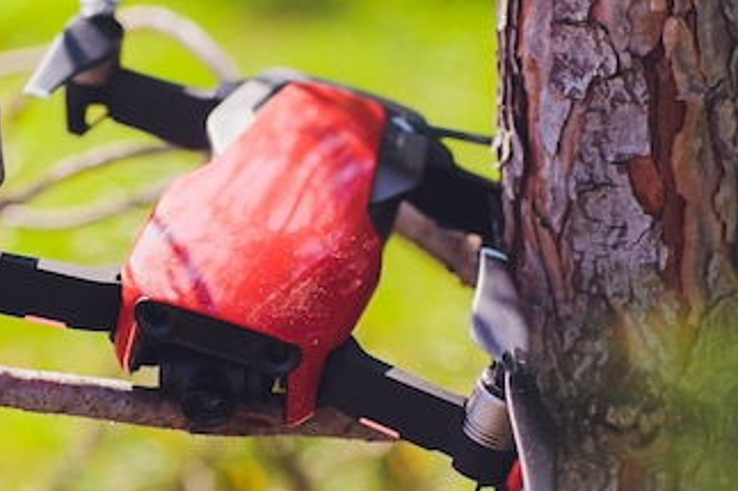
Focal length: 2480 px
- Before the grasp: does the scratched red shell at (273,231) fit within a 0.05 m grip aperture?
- no
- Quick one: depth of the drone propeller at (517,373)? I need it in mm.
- approximately 792 mm
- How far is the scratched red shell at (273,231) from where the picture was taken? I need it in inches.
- approximately 32.2 in
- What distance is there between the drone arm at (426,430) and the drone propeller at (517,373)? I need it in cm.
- approximately 3.8 cm
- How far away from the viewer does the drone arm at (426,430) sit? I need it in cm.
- approximately 81.0 cm
